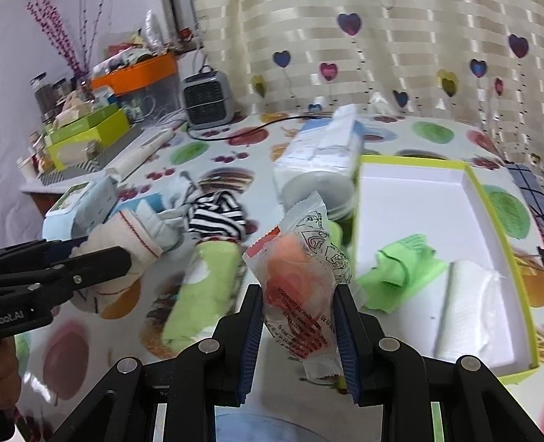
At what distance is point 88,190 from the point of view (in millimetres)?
373

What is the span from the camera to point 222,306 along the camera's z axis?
0.211 m

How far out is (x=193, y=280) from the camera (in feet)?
0.766

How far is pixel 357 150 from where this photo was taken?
318 mm

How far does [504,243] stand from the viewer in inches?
7.48

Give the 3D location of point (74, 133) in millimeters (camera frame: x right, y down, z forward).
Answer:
(-571, -247, 609)

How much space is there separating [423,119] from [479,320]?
1.586ft

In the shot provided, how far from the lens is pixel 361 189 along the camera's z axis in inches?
13.30

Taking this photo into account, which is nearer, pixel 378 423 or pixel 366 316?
pixel 366 316

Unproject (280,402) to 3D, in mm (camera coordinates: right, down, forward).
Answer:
(4, 131, 168)

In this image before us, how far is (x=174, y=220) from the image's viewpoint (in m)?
0.309

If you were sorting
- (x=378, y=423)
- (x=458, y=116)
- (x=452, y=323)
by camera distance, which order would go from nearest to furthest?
1. (x=378, y=423)
2. (x=452, y=323)
3. (x=458, y=116)

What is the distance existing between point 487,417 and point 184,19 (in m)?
1.096

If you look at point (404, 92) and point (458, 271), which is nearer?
point (458, 271)

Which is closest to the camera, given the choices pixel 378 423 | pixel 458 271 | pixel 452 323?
pixel 378 423

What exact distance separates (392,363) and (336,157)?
244 millimetres

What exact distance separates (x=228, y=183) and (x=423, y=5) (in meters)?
0.609

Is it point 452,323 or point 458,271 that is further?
point 458,271

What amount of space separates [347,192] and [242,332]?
0.611 feet

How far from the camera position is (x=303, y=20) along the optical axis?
1.816ft

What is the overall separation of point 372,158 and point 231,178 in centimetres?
21.1

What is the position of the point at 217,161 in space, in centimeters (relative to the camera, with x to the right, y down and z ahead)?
(-9.7, -10.5, 47.5)

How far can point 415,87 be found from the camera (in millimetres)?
572
